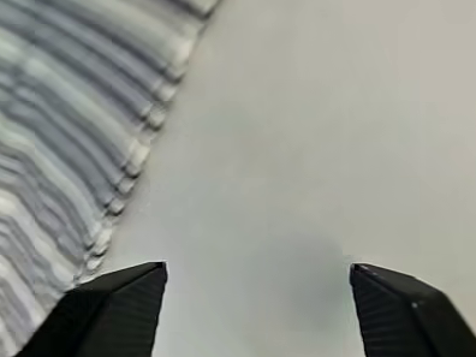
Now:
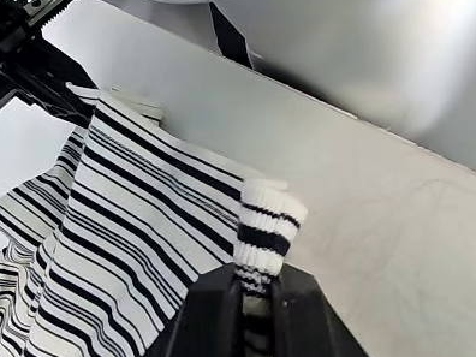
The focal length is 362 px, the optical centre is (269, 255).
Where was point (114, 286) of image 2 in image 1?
[48, 71]
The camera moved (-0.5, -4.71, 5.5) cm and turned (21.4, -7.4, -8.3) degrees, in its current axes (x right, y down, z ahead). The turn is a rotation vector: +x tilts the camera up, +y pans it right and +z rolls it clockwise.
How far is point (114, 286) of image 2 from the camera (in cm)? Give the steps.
Match in image 1: (48, 71)
Lens distortion: small
With the camera's turn undone = (48, 71) rotated by (-21.4, 7.4, 8.3) degrees = (143, 204)
Parallax in y = 204 - 286 = -82 px
Pixels from centre = 204 - 255 = -51 px
Depth = (focal length · move down - pixels from centre · move ahead) / parallax = (362 · (-4.71) - (-51) · 5.5) / (-82) = (-1705.02 - (-280.5)) / (-82) = -1424.52 / (-82) = 17.4 cm
